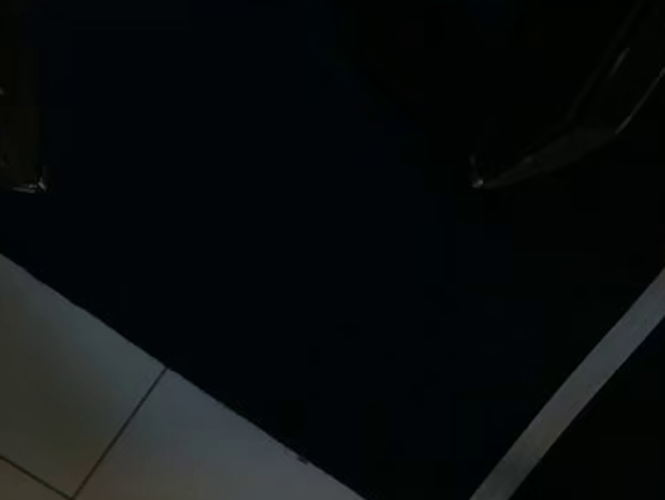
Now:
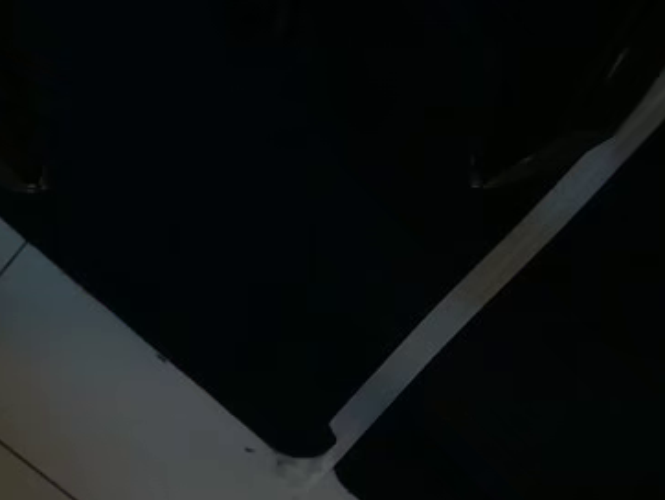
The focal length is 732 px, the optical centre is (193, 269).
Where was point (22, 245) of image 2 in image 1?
[163, 371]
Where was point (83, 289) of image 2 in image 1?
[224, 406]
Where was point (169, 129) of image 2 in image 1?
[295, 251]
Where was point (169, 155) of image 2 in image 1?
[297, 275]
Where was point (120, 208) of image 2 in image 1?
[253, 329]
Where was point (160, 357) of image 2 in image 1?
[302, 460]
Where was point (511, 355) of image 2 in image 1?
[637, 425]
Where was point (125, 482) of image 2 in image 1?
out of view
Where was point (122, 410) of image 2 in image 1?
out of view
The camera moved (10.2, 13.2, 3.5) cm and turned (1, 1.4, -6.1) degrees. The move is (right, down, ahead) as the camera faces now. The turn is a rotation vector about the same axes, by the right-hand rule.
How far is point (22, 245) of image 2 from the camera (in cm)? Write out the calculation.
Match in image 1: (163, 371)
Lens distortion: small
Without the rotation = (163, 371) rotated by (-1, -1.4, 6.1) degrees = (134, 379)
Shift in y = 379 - 245 = 134 px
Pixels from centre = 379 - 269 = 110 px
Depth = (focal length · move down - pixels from centre · move ahead) / shift = (732 · 13.2 - 110 · 3.5) / 134 = (9662.4 - 385) / 134 = 9277.4 / 134 = 69.2 cm
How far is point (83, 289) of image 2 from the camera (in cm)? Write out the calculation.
Match in image 1: (224, 406)
Lens distortion: small
Without the rotation = (224, 406) rotated by (-1, -1.4, 6.1) degrees = (191, 421)
Shift in y = 421 - 289 = 132 px
Pixels from centre = 421 - 269 = 152 px
Depth = (focal length · move down - pixels from centre · move ahead) / shift = (732 · 13.2 - 152 · 3.5) / 132 = (9662.4 - 532) / 132 = 9130.4 / 132 = 69.2 cm
